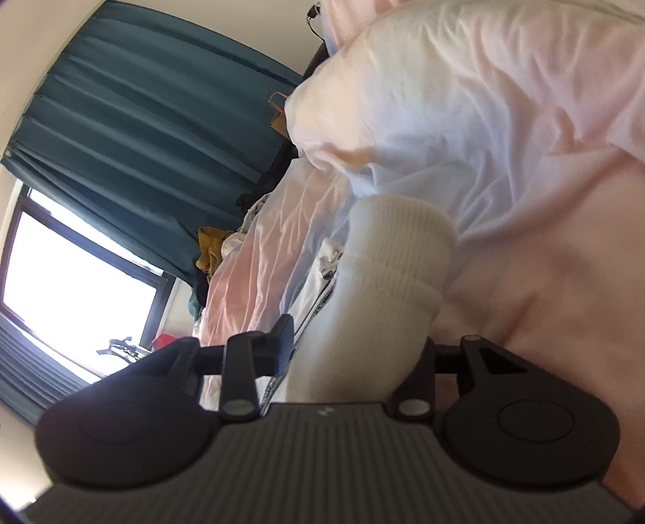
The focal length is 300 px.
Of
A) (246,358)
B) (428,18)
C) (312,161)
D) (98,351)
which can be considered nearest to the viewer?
(246,358)

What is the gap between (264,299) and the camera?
415mm

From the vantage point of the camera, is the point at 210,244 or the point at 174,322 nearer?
the point at 210,244

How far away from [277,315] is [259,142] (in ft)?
4.939

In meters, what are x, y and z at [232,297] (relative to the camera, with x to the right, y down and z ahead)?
(-0.182, 0.090, 0.546)

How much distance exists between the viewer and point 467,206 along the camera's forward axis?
0.577 ft

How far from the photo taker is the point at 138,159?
1.413m

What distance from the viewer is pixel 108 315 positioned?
1.566 m

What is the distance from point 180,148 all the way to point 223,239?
675 mm

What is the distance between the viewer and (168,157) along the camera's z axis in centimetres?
147.4

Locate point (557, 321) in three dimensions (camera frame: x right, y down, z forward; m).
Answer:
(0.088, 0.027, 0.088)

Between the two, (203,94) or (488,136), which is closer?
(488,136)

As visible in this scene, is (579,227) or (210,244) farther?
(210,244)

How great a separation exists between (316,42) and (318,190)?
4.461ft

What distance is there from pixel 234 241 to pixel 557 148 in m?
1.154

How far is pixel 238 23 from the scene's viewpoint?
1.331 meters

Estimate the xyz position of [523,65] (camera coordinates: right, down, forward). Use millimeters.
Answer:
(100, -95, 108)

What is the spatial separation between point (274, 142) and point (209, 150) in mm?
390

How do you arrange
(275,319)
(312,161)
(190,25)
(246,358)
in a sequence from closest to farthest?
1. (246,358)
2. (275,319)
3. (312,161)
4. (190,25)

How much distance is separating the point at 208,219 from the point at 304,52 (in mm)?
1108

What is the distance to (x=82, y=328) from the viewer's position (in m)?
1.483

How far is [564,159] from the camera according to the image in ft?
0.325

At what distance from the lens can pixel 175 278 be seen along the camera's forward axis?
1.669 meters
